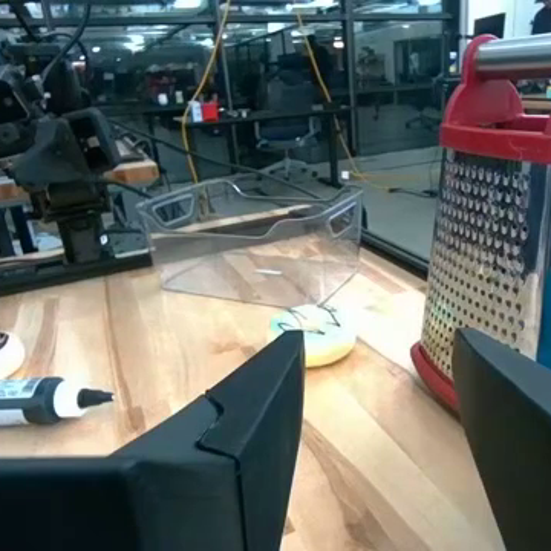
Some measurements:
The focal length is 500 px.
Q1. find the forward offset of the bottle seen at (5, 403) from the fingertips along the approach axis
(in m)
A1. 0.216 m

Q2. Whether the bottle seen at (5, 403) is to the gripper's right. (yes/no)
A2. No

